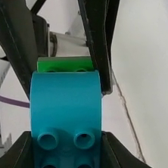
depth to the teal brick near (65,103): 0.13 m
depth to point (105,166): 0.12 m
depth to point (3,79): 1.10 m
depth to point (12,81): 0.98 m
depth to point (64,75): 0.14 m
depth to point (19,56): 0.15 m
